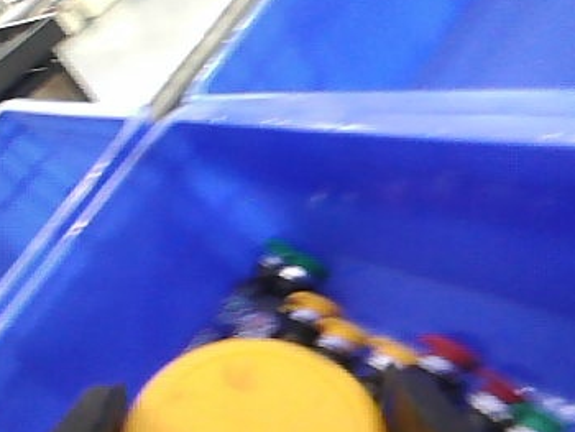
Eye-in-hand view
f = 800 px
Distance of point 298,206 from the lens?
57.3 cm.

What is the Euclidean distance between point 168,312 and the open blue crate at 15,372?
12.2 cm.

For this image, determine the depth of point 449,143.
35.7 cm.

am i right that the open blue crate at 15,372 is further from camera than point 20,150
No.

What depth would a depth sensor at the camera report for point 358,4?
68.3 cm.

Could you estimate how far point 112,248 is from the camera?
58.7 cm.

What is the distance between the camera and point 490,120?
33.3 cm.

